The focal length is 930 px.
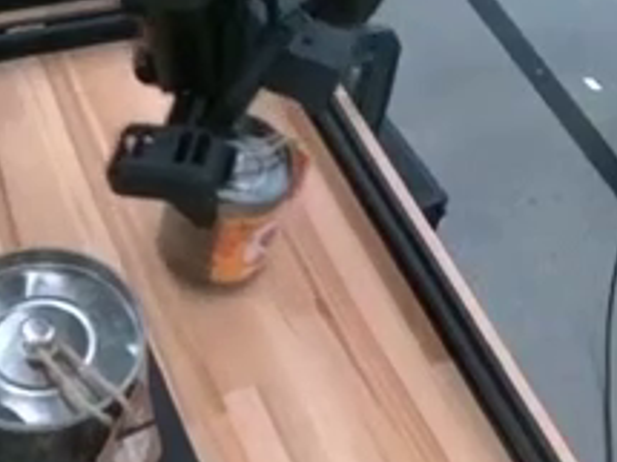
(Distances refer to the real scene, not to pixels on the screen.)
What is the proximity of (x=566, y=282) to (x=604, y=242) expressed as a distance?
0.508 ft

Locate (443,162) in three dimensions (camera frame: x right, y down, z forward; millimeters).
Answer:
(289, -143, 2001)

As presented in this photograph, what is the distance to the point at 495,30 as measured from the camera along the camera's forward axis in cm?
231.0

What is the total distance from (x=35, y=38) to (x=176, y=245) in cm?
23.1

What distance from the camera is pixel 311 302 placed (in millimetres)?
634

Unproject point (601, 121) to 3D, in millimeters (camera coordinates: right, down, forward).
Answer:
(676, -248, 2153)

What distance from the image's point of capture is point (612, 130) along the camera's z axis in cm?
214.5

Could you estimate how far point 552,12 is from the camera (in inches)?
93.82

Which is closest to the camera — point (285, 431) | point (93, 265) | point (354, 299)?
point (93, 265)

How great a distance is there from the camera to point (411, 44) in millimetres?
2235

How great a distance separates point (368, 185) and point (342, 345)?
0.457 feet

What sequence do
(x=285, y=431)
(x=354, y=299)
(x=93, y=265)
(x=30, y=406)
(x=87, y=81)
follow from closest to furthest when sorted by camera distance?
(x=30, y=406)
(x=93, y=265)
(x=285, y=431)
(x=354, y=299)
(x=87, y=81)

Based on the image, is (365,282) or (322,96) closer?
(322,96)

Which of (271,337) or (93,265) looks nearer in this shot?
(93,265)

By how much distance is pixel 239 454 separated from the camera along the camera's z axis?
55.4 centimetres

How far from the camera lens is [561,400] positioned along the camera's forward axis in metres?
1.662

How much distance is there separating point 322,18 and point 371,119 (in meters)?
0.312

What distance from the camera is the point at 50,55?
744 millimetres

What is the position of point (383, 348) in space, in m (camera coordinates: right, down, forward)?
(0.050, 0.080, 0.619)

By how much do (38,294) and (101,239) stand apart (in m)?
0.302

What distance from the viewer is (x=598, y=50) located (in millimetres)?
2318

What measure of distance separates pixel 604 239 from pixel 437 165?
0.381 meters
